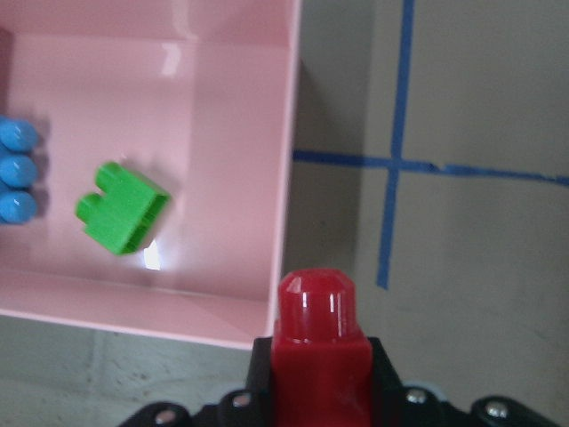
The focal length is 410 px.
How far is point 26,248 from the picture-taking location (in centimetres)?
38.2

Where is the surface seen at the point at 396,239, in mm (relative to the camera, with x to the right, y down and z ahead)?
(93, 22, 347)

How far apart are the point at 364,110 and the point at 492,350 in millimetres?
224

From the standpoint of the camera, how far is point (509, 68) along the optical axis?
341 mm

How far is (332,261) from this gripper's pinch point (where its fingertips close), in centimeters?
19.5

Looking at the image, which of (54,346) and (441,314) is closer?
(441,314)

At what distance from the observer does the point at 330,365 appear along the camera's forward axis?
0.426ft

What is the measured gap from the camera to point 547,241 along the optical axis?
1.097 ft

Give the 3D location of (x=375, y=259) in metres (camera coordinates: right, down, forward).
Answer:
(0.075, 0.039, 0.349)

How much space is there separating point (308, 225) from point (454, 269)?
0.126 m

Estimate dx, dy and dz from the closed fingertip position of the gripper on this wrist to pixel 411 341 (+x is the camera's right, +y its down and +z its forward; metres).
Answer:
(0.092, 0.048, 0.183)

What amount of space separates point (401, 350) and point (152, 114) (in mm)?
297

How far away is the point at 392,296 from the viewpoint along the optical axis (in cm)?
34.6

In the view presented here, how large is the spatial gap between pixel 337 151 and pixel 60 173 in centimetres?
25.4

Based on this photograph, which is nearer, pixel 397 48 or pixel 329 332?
pixel 329 332

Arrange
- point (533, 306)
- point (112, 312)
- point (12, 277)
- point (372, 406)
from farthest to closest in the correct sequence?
point (12, 277) → point (533, 306) → point (112, 312) → point (372, 406)

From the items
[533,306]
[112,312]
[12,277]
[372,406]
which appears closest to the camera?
[372,406]

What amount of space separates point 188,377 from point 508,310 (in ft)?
0.905

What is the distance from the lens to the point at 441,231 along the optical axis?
34.4 cm

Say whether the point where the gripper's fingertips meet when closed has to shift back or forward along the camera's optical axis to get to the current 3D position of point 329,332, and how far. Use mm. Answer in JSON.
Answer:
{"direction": "back", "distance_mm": 26}

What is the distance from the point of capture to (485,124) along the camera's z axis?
342 millimetres

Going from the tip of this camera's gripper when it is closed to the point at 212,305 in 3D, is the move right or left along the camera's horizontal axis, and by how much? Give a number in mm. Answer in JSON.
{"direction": "left", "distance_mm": 71}

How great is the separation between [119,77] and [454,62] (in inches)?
11.55

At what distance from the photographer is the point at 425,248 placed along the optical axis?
344 mm

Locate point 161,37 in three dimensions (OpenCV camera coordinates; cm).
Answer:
(-11.1, -15.6, 36.7)

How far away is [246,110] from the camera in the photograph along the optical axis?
0.361 meters

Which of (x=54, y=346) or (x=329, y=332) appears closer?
(x=329, y=332)
